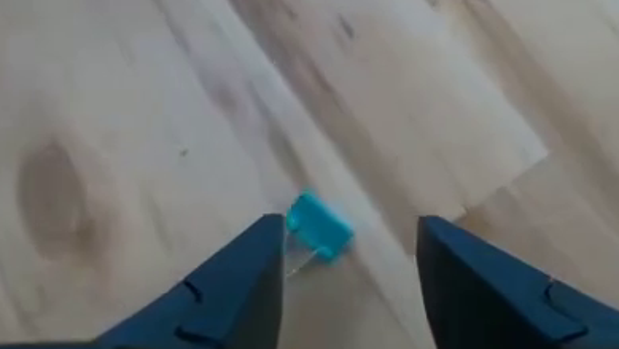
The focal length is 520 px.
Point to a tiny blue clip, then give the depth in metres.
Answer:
[319, 227], 0.121 metres

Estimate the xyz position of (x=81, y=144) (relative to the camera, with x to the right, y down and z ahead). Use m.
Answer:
(-0.058, -0.008, 0.132)

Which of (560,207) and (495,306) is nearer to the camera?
(495,306)

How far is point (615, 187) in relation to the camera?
0.12 meters

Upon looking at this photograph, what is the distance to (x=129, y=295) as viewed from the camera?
0.12 metres

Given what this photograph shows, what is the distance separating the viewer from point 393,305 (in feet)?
0.39

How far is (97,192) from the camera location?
129 mm

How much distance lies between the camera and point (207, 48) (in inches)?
5.40

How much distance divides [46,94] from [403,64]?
95 millimetres

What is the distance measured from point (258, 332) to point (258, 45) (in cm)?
8.3

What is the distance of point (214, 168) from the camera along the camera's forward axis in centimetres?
12.9

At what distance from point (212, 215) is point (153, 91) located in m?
0.04

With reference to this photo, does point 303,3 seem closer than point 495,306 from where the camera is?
No

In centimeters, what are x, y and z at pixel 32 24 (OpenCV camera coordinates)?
(-7.7, -4.2, 14.1)

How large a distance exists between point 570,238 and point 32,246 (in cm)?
12.9

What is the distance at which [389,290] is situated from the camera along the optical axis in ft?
0.40

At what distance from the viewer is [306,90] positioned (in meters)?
0.13
